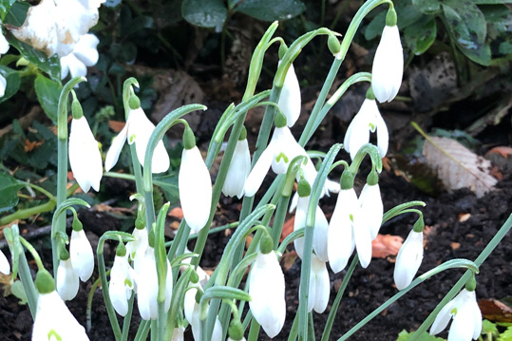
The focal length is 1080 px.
the snowdrop bud at pixel (267, 289) long side - 23 mm
the snowdrop bud at pixel (267, 289) span across - 8 mm
range to the snowdrop bud at pixel (267, 289) - 238 mm
